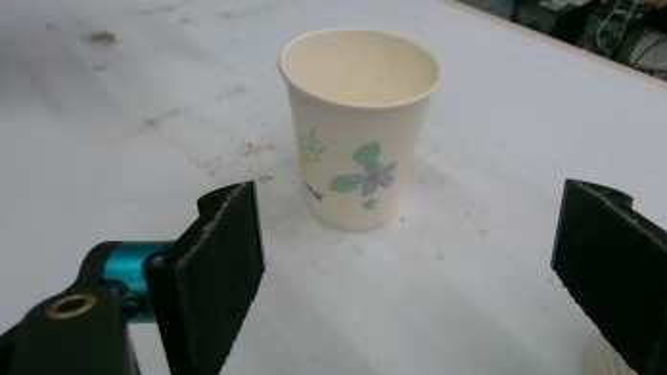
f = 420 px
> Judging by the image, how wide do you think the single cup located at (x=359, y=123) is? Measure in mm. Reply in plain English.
The breadth of the single cup located at (x=359, y=123) is about 58 mm.
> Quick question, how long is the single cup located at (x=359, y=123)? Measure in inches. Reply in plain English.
The estimate for the length of the single cup located at (x=359, y=123) is 3.7 in.
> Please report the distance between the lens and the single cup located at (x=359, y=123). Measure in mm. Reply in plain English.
The z-distance from the camera to the single cup located at (x=359, y=123) is 167 mm.
